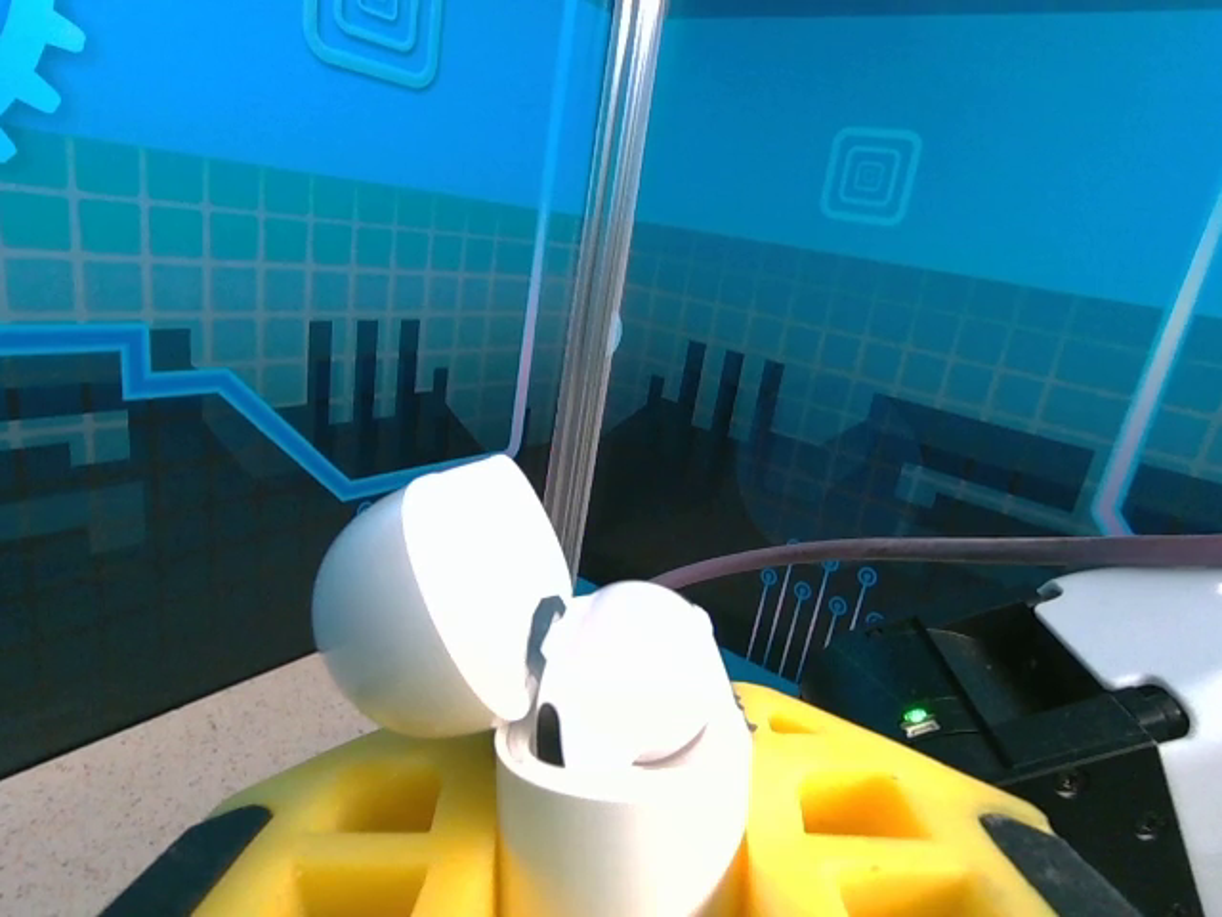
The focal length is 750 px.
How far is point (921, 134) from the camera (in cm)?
60.1
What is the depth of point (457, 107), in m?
0.61
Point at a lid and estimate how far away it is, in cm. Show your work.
Pixel: (434, 581)
Opposite edges: (389, 495), (502, 720)
Apparent span = √((502 - 389)² + (720 - 495)²) = 252 px
Real span ≈ 1.9 cm
Depth = focal length · real span / apparent span = 750 · 1.9 / 252 = 5.7 cm
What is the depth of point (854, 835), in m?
0.07
